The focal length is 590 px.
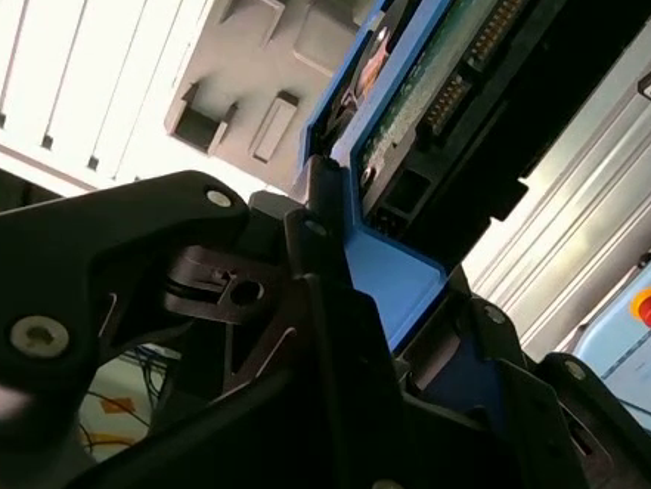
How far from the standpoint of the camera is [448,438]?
0.089 meters

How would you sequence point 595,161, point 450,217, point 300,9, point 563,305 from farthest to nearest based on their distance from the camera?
point 563,305, point 595,161, point 300,9, point 450,217

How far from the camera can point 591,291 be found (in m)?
0.555

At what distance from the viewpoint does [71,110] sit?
1.573 feet

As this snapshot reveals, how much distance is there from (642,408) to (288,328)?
23.80 inches

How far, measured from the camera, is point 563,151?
486 millimetres

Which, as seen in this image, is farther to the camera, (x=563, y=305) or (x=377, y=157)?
(x=563, y=305)

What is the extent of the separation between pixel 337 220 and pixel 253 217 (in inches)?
0.92

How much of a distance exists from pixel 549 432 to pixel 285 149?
1.331 feet

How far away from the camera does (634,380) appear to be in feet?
1.830

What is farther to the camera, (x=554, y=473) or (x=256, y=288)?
(x=256, y=288)

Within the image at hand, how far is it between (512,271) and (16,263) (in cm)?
51.6

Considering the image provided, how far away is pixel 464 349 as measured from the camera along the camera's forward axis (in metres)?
0.120

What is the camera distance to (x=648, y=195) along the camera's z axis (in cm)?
50.4

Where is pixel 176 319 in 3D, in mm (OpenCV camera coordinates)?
(-27, 14, 106)

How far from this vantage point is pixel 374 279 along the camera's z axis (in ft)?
0.441

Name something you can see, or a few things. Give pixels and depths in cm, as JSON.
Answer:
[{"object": "disk", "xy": [430, 52], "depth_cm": 14.1}]

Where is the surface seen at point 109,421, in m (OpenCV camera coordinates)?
(-0.596, 0.490, 1.599)
